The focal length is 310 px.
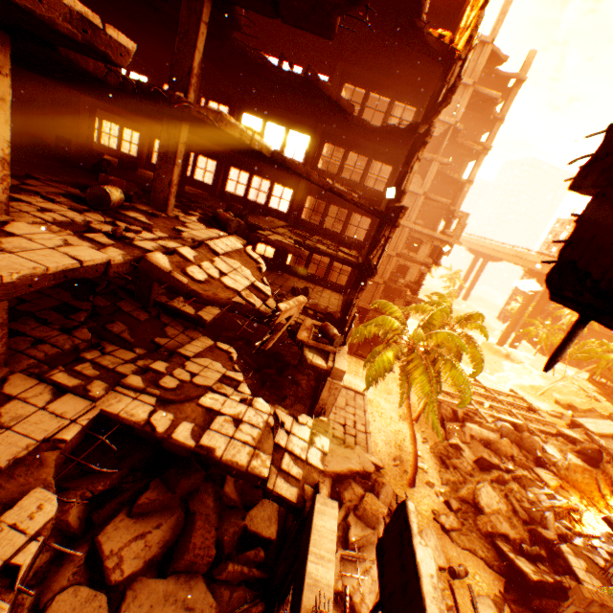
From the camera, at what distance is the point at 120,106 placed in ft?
39.9

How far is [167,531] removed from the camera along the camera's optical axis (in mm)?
6230

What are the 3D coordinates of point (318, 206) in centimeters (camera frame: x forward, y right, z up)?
(3584, 140, 1171)

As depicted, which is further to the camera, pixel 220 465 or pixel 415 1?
pixel 415 1

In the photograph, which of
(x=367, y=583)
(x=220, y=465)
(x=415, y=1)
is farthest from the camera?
(x=367, y=583)

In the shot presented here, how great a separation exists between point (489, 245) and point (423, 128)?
247ft

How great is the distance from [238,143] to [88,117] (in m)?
10.5

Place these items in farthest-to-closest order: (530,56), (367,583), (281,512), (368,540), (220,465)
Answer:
(530,56) > (368,540) > (367,583) > (281,512) > (220,465)

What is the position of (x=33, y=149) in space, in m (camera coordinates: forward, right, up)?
(12.16, -10.85, 6.22)

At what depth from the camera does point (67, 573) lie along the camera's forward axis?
17.3 ft

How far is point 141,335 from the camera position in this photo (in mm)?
9453

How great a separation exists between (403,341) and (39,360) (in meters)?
18.7

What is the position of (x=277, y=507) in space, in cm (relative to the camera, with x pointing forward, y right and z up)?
(809, -77, -529)

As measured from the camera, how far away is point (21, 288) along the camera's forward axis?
382 centimetres

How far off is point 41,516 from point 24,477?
817mm

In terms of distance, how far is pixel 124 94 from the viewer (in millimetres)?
7289

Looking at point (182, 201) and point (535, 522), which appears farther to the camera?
point (535, 522)

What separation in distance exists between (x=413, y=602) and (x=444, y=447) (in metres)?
24.7

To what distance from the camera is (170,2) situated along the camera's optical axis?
9047mm

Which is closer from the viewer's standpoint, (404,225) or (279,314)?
(279,314)

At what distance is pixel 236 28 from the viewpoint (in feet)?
29.7

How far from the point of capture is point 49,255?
439 cm

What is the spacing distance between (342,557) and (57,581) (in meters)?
11.0
